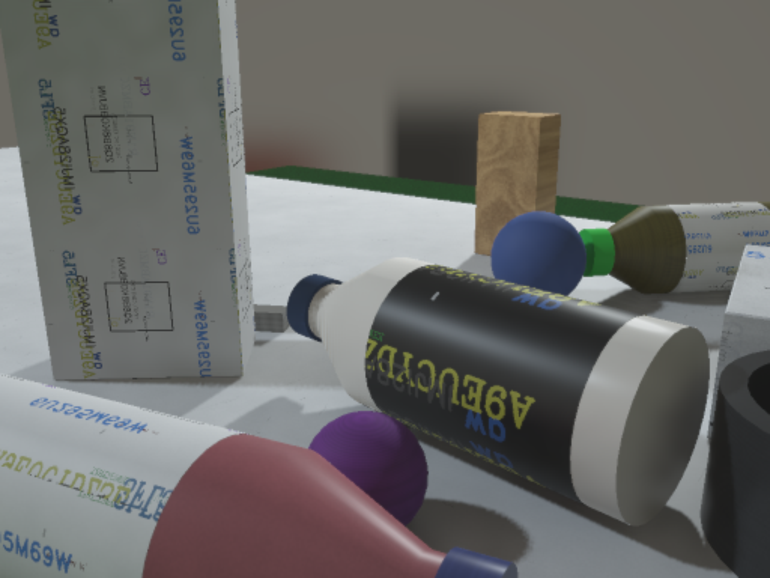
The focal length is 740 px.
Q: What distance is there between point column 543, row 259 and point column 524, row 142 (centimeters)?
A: 13.4
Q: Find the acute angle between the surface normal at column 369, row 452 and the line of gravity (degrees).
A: 39
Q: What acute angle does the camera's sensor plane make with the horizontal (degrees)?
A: 72
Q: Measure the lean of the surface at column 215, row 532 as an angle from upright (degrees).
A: 48
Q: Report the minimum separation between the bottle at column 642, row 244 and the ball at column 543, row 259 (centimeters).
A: 0.6
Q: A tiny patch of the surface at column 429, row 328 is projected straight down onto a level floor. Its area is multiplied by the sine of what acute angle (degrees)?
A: 38
